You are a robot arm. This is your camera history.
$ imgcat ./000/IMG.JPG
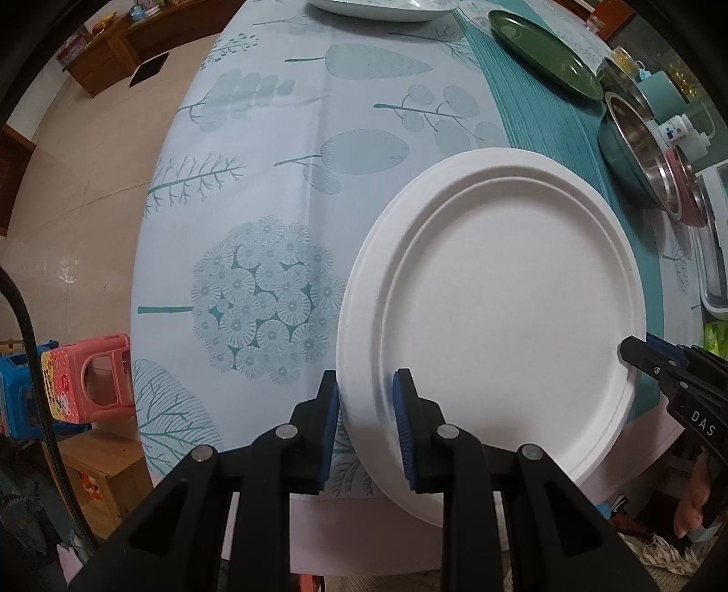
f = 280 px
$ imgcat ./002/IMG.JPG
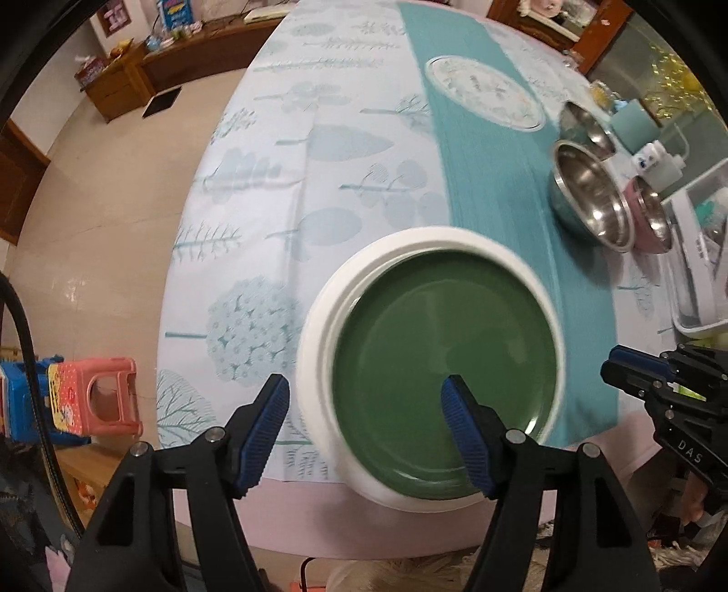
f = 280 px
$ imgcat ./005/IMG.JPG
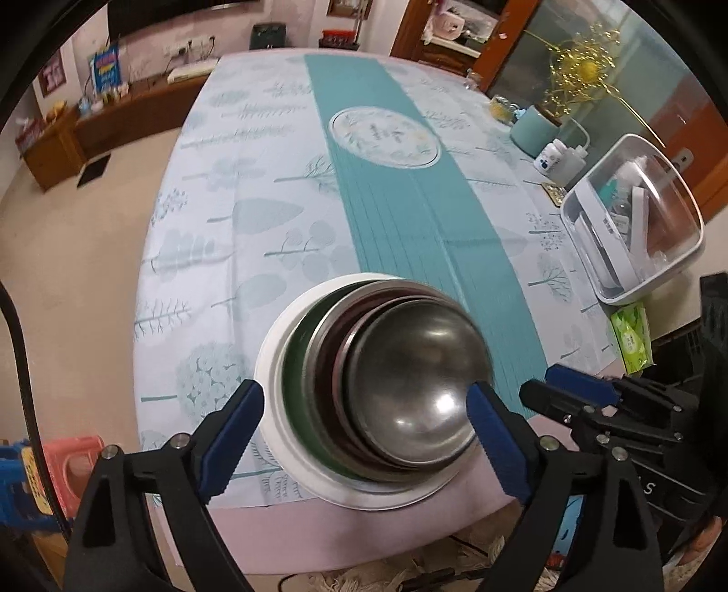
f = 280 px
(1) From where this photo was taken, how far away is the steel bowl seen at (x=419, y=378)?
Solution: 18 cm.
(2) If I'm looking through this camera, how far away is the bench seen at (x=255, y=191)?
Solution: 32 cm.
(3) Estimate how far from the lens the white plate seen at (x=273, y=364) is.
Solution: 23 cm.
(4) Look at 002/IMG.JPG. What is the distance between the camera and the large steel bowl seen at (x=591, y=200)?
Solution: 26 cm.
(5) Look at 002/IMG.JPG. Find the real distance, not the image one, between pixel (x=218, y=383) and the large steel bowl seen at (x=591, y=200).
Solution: 47 cm.
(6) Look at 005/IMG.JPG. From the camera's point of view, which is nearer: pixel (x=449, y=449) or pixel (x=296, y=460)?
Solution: Pixel (x=449, y=449).
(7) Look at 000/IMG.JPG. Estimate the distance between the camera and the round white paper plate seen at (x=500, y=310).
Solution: 13 cm.
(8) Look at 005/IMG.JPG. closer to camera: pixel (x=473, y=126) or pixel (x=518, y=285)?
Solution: Pixel (x=518, y=285).
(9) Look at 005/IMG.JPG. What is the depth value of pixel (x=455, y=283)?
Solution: 33 cm.
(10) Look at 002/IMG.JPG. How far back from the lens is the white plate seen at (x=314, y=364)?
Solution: 18 cm.
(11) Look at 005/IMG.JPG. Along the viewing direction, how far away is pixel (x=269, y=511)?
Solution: 19 cm.
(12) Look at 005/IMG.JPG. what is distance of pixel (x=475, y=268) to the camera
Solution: 35 cm.
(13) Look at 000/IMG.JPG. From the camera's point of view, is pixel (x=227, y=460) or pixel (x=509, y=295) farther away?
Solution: Pixel (x=509, y=295).
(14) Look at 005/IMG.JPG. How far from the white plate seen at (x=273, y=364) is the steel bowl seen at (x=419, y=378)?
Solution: 12 cm.
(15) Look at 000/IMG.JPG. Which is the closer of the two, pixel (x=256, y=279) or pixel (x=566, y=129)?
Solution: Pixel (x=256, y=279).
